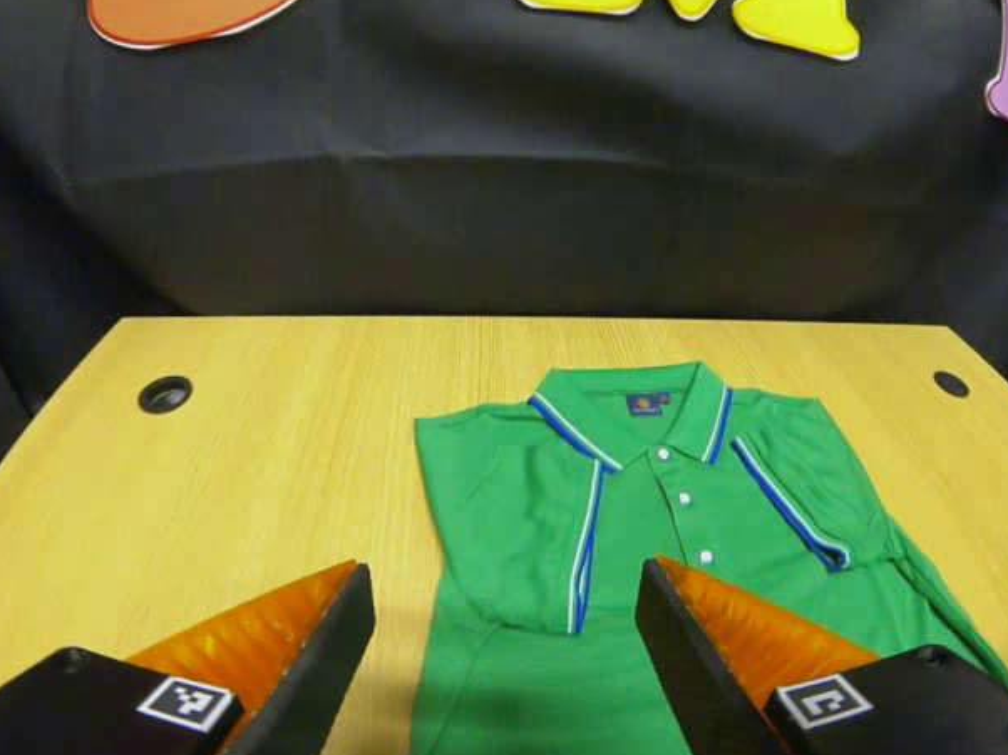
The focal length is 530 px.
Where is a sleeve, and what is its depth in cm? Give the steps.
Location: (514, 491)
Endpoints: (431, 511), (592, 533)
Size in pixels = sqrt((592 - 431)^2 + (533 - 511)^2) = 162 px
Actual size: about 10.0 cm
Depth = focal length * actual size / size in pixels = 530 * 10.0 / 162 = 32.7 cm
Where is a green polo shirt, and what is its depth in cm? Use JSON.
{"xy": [648, 462], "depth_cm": 36.8}
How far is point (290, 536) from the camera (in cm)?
29.4
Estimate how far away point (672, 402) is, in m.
0.431
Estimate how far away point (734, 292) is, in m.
0.551
